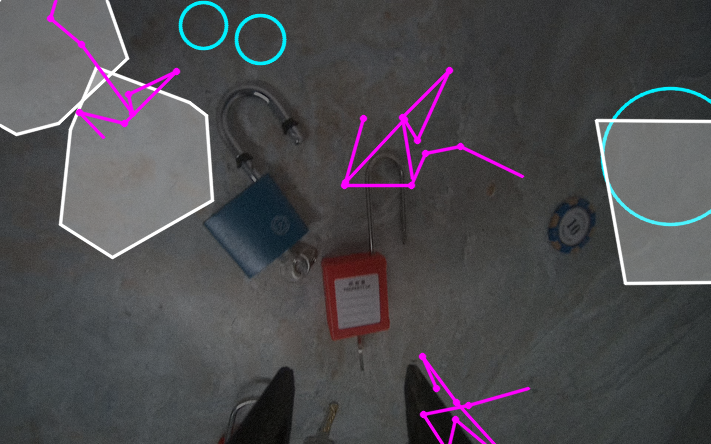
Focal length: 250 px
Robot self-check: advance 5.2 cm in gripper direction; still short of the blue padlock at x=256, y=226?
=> Yes.
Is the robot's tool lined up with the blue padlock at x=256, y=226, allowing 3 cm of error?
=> No.
